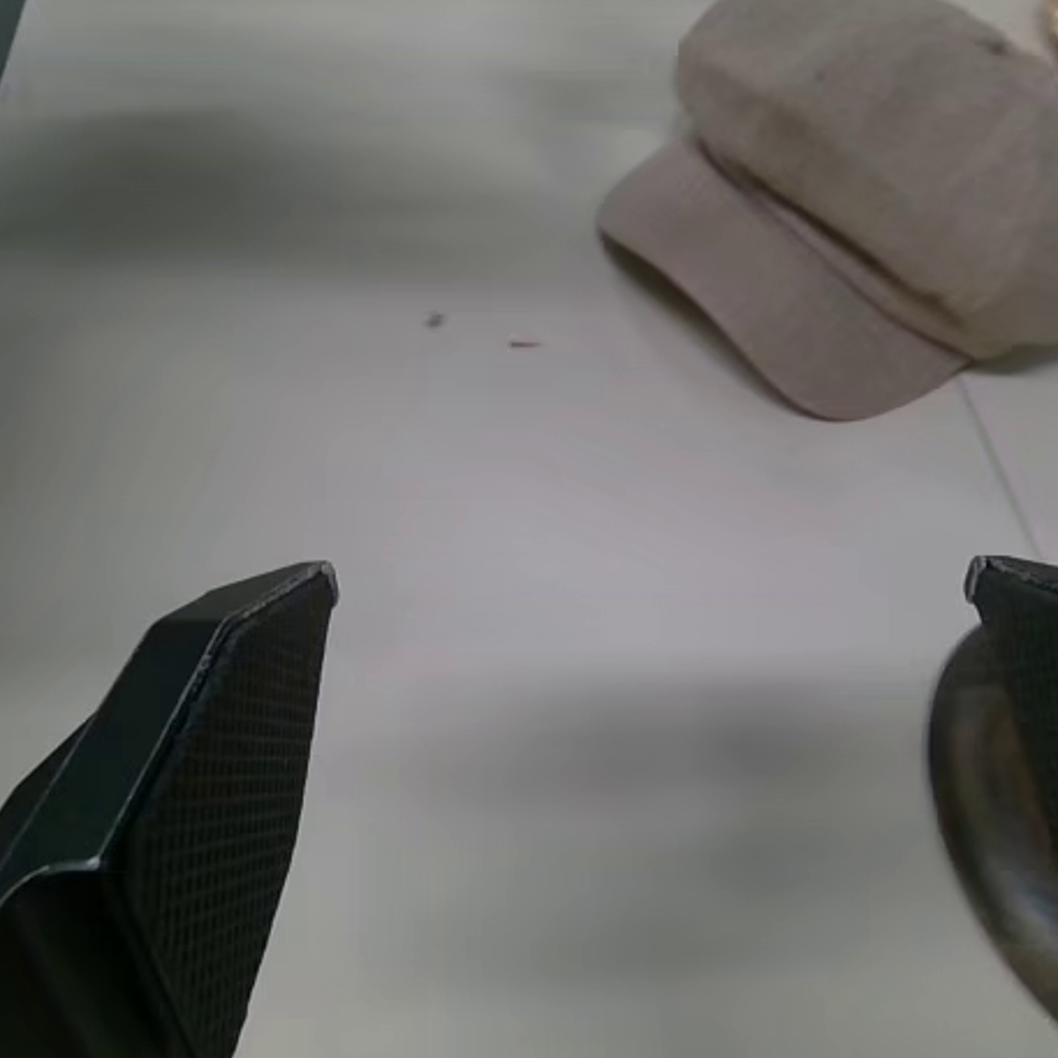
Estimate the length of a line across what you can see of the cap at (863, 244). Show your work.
Actual span ≈ 16.8 cm
Endpoints: (776, 388), (995, 30)
Span in the image = sqrt((995 - 776)^2 + (388 - 30)^2) = 420 px
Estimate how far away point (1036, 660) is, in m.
0.091
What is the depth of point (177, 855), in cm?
6.3
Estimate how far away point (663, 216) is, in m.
0.374
